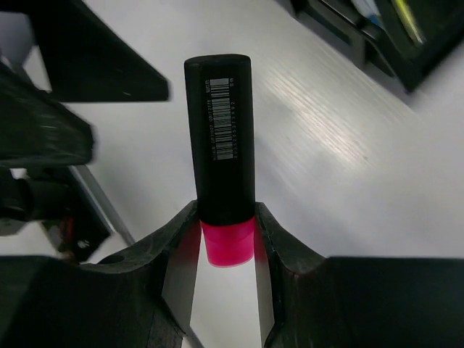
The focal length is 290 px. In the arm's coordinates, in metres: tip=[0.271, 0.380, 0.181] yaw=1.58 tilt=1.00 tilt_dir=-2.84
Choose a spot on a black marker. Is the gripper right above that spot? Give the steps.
Black marker: pixel (219, 130)
Spot straight below the gripper: (297, 199)
Offset right in the picture ≈ 0.012 m (measured parallel to the ground, though from here the point appears left of the landing spot)
Offset up in the picture ≈ 0.033 m
Picture right, in the arm's axes = (cos(yaw), sin(yaw)) = (cos(1.58), sin(1.58)) = (-0.009, 1.000)
Picture up, in the arm's axes = (-sin(yaw), cos(yaw)) = (-1.000, -0.009)
Move = offset right × picture right + offset up × picture up = 0.012 × (-0.009, 1.000) + 0.033 × (-1.000, -0.009) = (-0.033, 0.012) m
Goal = tip + move = (0.271, 0.380) + (-0.033, 0.012) = (0.238, 0.392) m
Length of the move = √((-0.033)² + 0.012²) = 0.035 m
Lined up (within 0.02 m)? 0.035 ≥ 0.02, so no
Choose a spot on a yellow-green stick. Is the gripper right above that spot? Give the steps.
Yellow-green stick: pixel (406, 18)
Spot straight below the gripper: (297, 199)
Offset right in the picture ≈ 0.102 m
Offset up in the picture ≈ 0.162 m
Picture right, in the arm's axes = (cos(yaw), sin(yaw)) = (cos(1.58), sin(1.58)) = (-0.009, 1.000)
Picture up, in the arm's axes = (-sin(yaw), cos(yaw)) = (-1.000, -0.009)
Move = offset right × picture right + offset up × picture up = 0.102 × (-0.009, 1.000) + 0.162 × (-1.000, -0.009) = (-0.163, 0.101) m
Goal = tip + move = (0.271, 0.380) + (-0.163, 0.101) = (0.108, 0.481) m
Length of the move = √((-0.163)² + 0.101²) = 0.192 m
Lined up (within 0.02 m)? 0.192 ≥ 0.02, so no
